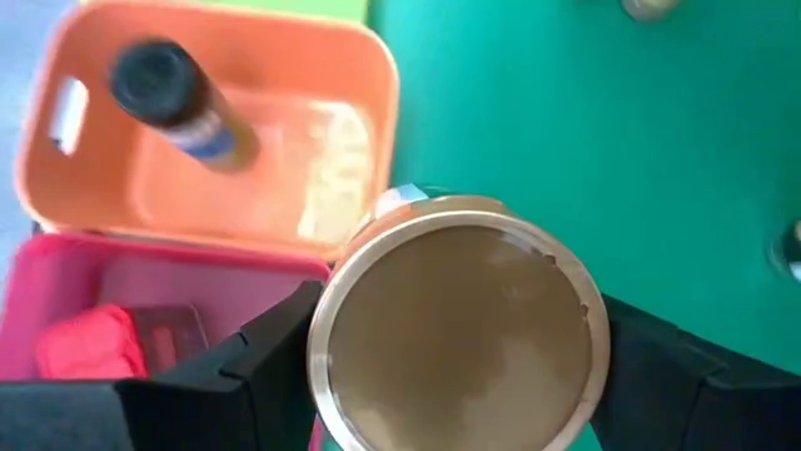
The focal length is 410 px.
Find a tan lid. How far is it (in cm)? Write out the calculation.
Pixel: (459, 338)
Endpoints: (311, 323), (607, 323)
Apparent size = 607 - 311 = 296 px
Actual size: about 5.7 cm
Depth = focal length * actual size / apparent size = 410 * 5.7 / 296 = 7.9 cm
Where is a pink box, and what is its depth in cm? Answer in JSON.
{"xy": [163, 278], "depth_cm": 29.4}
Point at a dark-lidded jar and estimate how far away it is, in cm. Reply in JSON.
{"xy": [175, 93], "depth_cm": 20.5}
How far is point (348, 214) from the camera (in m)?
0.305
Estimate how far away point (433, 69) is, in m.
0.330
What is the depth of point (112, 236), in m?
0.243
